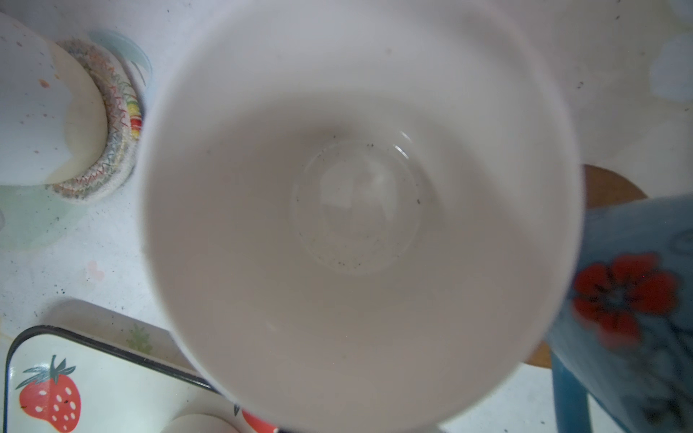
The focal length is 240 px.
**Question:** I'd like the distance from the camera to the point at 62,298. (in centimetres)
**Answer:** 20 cm.

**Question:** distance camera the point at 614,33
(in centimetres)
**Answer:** 13 cm.

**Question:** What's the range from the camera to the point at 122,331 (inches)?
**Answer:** 8 in.

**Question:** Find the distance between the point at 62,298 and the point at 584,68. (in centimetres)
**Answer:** 39 cm.

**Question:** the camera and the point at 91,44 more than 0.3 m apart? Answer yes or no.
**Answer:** No.

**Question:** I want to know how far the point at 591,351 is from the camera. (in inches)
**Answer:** 3 in.

